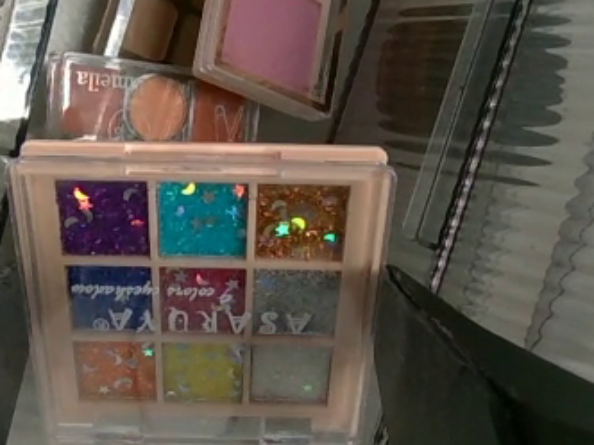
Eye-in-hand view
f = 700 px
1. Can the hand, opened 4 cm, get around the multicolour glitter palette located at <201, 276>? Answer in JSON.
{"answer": false}
